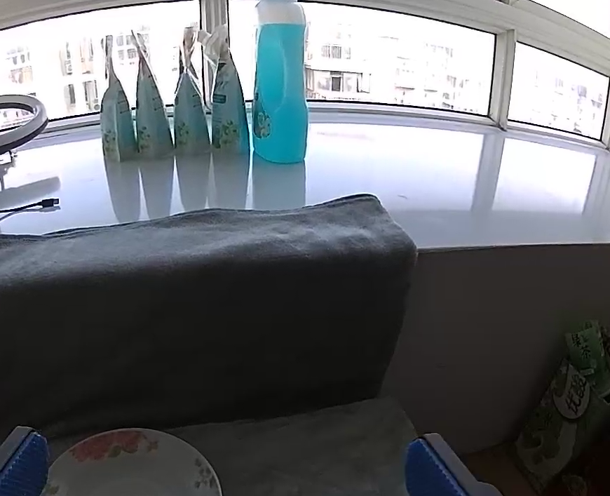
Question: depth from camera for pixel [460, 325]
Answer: 52.7 centimeters

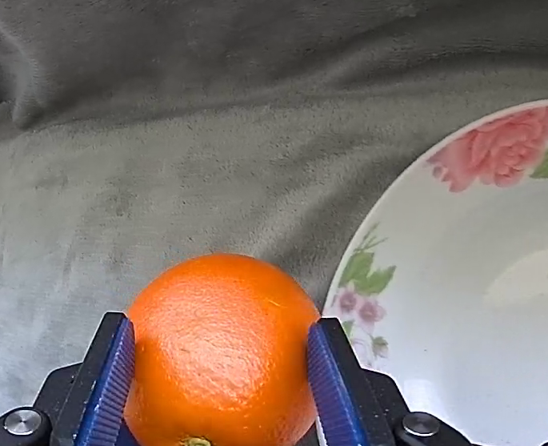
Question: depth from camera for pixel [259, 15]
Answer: 21.0 centimeters

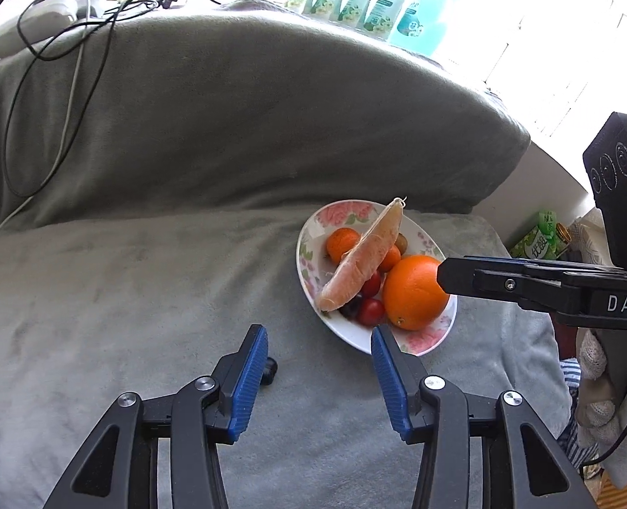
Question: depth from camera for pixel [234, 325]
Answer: 21.3 centimeters

